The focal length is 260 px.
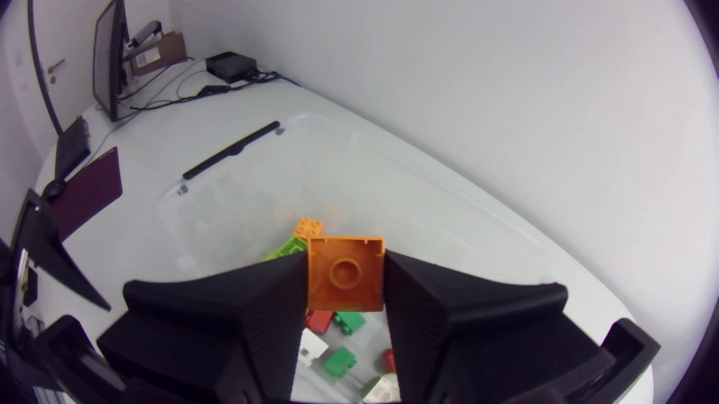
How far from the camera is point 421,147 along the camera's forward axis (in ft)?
1.776

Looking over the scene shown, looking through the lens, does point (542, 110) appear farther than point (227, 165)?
Yes

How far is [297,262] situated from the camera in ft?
0.269

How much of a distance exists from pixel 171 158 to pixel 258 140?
390 millimetres

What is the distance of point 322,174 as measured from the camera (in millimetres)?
281

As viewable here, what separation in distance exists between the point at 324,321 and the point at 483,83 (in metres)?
0.430

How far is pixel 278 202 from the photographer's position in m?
0.285

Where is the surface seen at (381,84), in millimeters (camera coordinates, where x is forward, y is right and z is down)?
(530, 71, -231)

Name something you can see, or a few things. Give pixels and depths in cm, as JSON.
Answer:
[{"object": "square orange duplo brick", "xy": [347, 273], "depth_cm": 9.9}, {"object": "black clip", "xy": [229, 152], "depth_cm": 20.3}]

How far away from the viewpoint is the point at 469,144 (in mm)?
452

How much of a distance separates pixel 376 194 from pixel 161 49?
2.117 meters

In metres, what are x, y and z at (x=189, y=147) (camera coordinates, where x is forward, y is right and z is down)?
(0.488, -0.359, -0.093)

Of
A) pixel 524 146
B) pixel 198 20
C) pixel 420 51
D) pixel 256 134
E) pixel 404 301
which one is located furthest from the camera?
pixel 198 20

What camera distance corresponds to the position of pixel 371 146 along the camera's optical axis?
22.7 cm

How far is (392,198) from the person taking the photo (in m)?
0.236

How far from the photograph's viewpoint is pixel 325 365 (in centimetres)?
21.2

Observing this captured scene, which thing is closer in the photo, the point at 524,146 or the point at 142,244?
the point at 142,244

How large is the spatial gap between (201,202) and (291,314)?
0.169m
